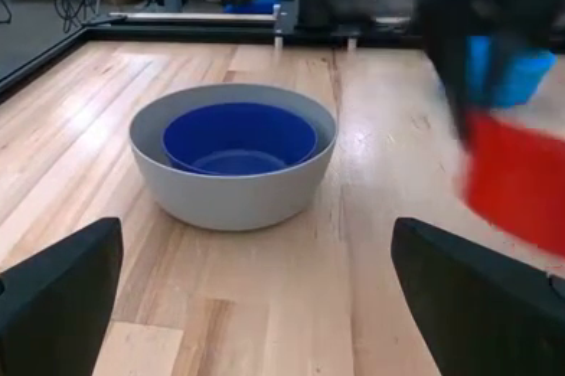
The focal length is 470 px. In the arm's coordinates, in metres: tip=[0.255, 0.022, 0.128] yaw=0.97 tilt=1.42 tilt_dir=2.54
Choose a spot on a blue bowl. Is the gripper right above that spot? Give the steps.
Blue bowl: pixel (238, 134)
Going straight down, the gripper lands: below the picture
Error right in the picture ≈ 0.006 m
Error up in the picture ≈ 0.277 m
Picture right, in the arm's axes = (cos(yaw), sin(yaw)) = (cos(0.97), sin(0.97)) = (0.565, 0.825)
Picture up, in the arm's axes = (-sin(yaw), cos(yaw)) = (-0.825, 0.565)
Move = error right · picture right + error up · picture up = 0.006 · (0.565, 0.825) + 0.277 · (-0.825, 0.565) = (-0.225, 0.161) m
Goal = tip + move = (0.255, 0.022) + (-0.225, 0.161) = (0.030, 0.183) m
Distance to move = √((-0.225)² + 0.161²) = 0.277 m
Lined up (within 0.02 m)? 0.277 ≥ 0.02, so no
